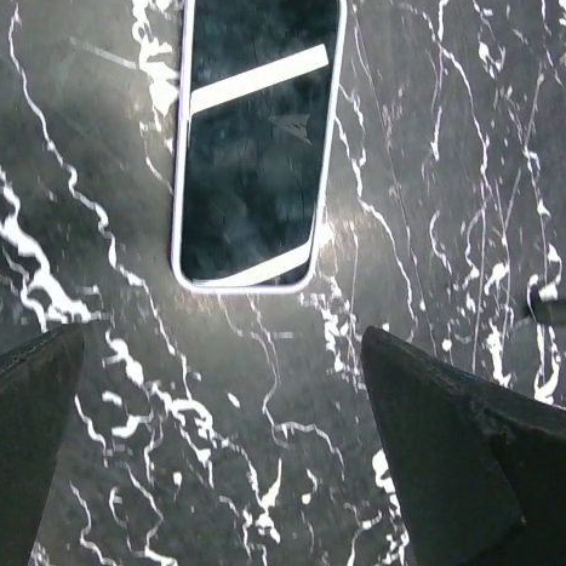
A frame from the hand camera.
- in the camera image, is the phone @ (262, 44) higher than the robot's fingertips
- Yes.
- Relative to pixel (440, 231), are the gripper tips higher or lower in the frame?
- Lower.
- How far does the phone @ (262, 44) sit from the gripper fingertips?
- About 15 cm.
